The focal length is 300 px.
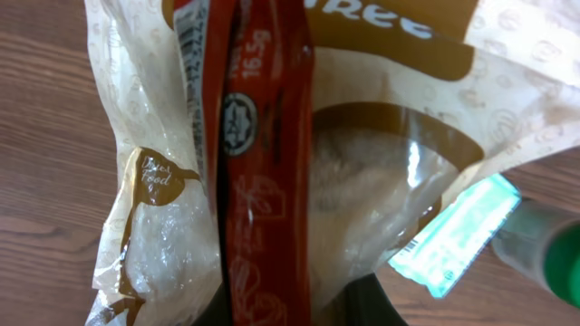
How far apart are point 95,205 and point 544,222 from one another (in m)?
0.387

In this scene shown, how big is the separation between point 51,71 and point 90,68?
33 millimetres

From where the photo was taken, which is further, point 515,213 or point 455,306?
point 455,306

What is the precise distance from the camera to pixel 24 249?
10.74 inches

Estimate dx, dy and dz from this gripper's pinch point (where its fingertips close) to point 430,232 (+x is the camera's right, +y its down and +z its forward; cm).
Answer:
(12.5, 2.7, 16.6)

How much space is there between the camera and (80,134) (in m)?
0.259

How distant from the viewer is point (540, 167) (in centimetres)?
27.5

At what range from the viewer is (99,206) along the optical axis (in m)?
0.269

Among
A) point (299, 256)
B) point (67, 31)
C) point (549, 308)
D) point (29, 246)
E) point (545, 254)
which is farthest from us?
point (549, 308)

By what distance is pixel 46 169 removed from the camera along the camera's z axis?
263mm

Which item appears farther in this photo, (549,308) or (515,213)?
(549,308)

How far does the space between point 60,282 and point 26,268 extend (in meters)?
0.032

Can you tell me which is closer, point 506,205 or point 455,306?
point 506,205

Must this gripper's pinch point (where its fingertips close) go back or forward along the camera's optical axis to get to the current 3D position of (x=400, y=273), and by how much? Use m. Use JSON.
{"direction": "forward", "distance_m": 0.175}

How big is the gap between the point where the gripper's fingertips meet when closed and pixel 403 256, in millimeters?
205

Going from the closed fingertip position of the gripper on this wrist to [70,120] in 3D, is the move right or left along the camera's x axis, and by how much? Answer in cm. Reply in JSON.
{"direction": "left", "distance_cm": 19.4}

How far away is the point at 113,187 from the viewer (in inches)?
10.52

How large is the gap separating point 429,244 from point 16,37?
398 mm

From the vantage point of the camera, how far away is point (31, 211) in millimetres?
268

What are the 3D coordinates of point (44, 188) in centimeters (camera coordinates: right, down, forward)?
(-22.4, 2.3, 26.5)

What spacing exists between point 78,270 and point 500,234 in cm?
39.6

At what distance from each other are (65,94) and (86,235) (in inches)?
5.09

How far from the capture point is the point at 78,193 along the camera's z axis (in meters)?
0.267

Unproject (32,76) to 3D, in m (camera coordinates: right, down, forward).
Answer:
(-0.223, -0.075, 0.251)

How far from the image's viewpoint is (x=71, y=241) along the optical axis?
0.273 m

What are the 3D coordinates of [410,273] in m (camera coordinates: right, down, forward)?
(0.109, 0.101, 0.269)

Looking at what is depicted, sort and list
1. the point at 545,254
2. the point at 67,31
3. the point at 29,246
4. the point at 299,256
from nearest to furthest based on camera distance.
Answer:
the point at 299,256 < the point at 545,254 < the point at 67,31 < the point at 29,246
